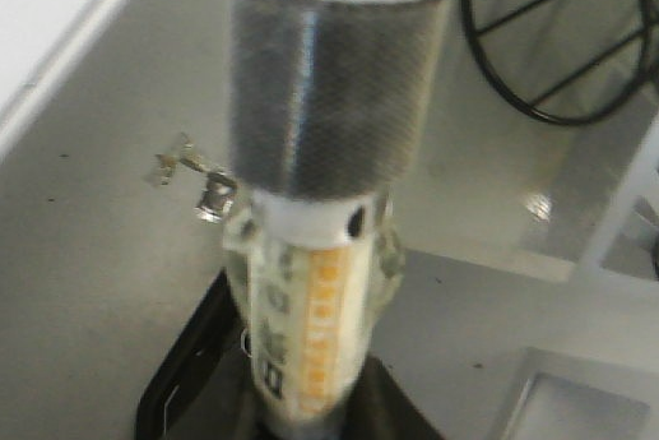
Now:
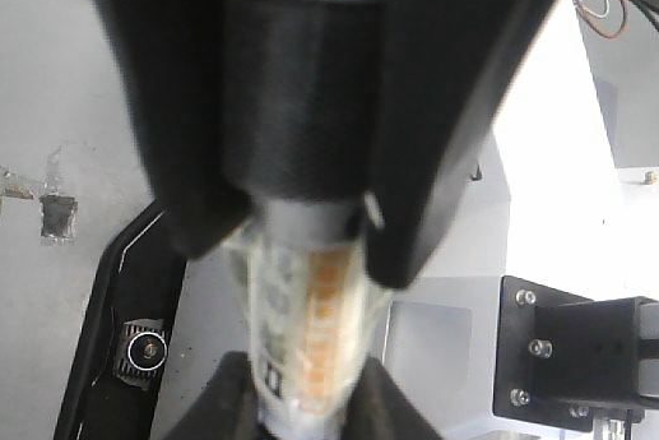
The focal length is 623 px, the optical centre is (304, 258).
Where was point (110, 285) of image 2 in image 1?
hidden
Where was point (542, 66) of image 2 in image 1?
out of view
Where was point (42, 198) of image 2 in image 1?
[210, 174]
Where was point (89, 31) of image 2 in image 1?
hidden
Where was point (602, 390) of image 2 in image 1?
out of view
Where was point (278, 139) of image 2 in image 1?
moved
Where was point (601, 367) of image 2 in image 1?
out of view
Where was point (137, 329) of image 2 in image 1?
hidden
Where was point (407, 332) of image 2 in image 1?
[543, 409]
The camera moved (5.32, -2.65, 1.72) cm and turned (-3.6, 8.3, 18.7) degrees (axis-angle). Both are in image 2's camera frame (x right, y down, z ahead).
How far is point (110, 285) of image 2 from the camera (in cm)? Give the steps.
In image 1: hidden, so can't triangulate
Depth by eye ≈ 89.1 cm
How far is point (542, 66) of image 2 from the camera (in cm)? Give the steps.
In image 1: out of view, so can't triangulate
Depth by eye ≈ 42.8 cm
